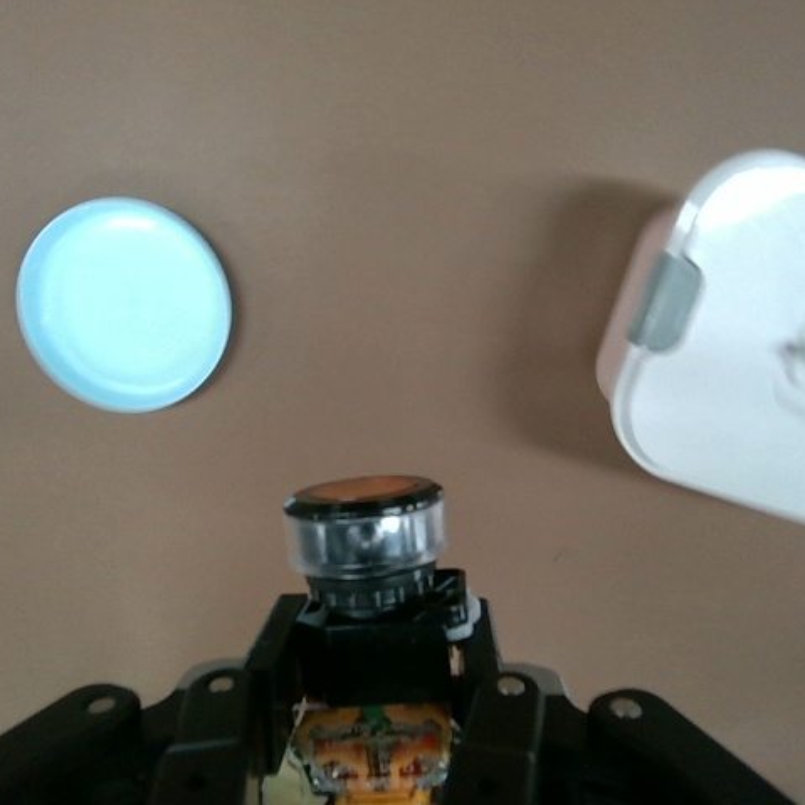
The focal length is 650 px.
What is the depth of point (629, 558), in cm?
66.7
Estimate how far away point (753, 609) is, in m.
0.686
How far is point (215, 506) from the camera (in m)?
0.642
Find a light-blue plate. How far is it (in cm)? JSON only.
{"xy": [123, 293], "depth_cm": 58.6}
